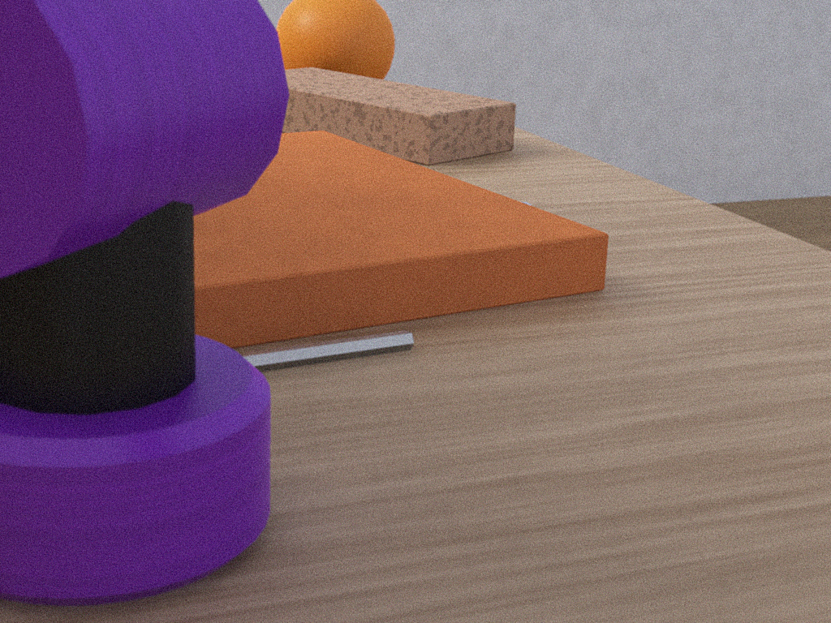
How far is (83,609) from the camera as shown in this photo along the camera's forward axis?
263 mm

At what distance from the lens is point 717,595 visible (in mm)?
277

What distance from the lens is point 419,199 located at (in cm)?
51.1

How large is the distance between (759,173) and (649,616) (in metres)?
4.46

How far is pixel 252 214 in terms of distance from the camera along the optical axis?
1.575 ft

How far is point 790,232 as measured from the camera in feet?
13.71

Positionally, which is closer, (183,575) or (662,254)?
(183,575)

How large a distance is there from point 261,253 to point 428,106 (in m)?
0.28

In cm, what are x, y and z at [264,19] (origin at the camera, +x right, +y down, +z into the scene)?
(-3.1, -5.9, 27.7)

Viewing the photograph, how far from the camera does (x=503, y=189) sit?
0.63m

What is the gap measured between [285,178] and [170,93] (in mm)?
291

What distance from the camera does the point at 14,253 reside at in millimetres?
244

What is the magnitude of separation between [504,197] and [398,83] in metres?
0.26

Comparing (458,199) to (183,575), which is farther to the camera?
(458,199)

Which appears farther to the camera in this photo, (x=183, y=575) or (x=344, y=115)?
(x=344, y=115)

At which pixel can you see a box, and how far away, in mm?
[398, 116], 681 mm

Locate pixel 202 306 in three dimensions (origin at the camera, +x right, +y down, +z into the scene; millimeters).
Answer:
(-62, -2, 398)

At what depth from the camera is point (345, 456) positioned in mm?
337
